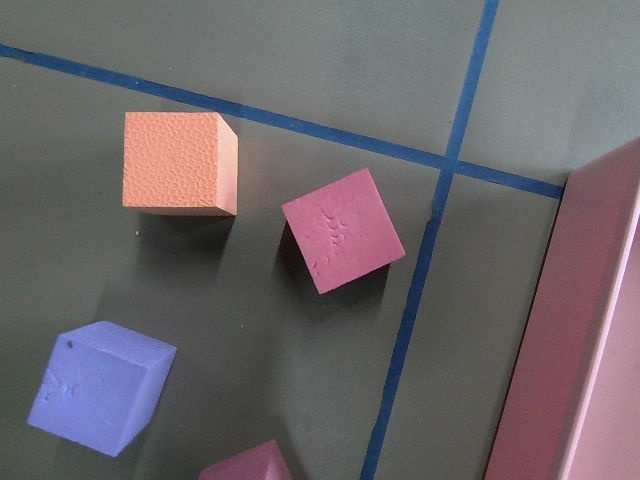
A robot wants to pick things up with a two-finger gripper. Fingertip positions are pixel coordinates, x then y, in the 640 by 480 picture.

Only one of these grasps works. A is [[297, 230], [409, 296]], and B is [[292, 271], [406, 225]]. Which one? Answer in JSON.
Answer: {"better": "B", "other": "finger_hits_object"}

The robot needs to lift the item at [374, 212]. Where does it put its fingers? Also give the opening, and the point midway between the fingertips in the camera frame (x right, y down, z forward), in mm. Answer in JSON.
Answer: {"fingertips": [[287, 256], [396, 208]], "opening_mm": 82, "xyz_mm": [14, -4, 319]}

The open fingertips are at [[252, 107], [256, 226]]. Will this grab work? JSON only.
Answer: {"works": false, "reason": "slips"}

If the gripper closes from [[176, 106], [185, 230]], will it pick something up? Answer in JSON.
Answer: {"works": true}

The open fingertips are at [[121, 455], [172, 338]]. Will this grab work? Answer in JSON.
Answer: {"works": true}

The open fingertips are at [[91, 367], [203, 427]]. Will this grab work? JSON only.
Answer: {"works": false, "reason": "finger_hits_object"}

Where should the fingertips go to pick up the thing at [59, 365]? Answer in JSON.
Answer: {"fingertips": [[69, 321], [170, 395]]}

